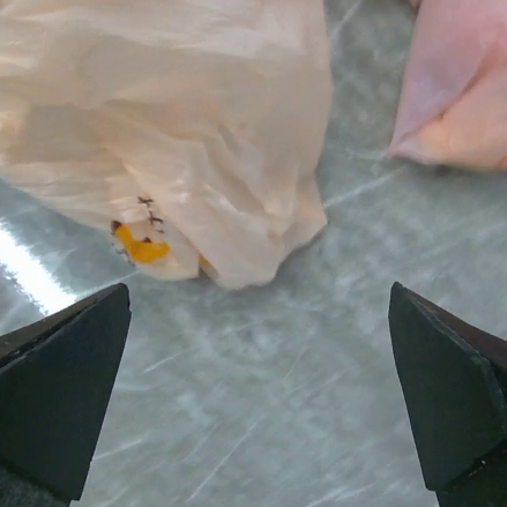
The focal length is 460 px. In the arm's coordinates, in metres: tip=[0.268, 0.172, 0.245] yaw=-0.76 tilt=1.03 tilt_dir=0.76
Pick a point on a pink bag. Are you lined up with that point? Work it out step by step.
Pink bag: at (506, 69)
Where the gripper would land if it went straight down: (246, 303)
Offset right in the picture ≈ 0.178 m
Offset up in the picture ≈ 0.160 m
Picture right, in the arm's axes = (cos(yaw), sin(yaw)) = (cos(-0.76), sin(-0.76)) = (0.725, -0.689)
Picture up, in the arm's axes = (-sin(yaw), cos(yaw)) = (0.689, 0.725)
Move = offset right × picture right + offset up × picture up = 0.178 × (0.725, -0.689) + 0.160 × (0.689, 0.725) = (0.239, -0.007) m
Goal = tip + move = (0.268, 0.172) + (0.239, -0.007) = (0.507, 0.165) m
Length of the move = √(0.239² + (-0.007)²) = 0.239 m
Lined up (within 0.02 m)? 0.239 ≥ 0.02, so no
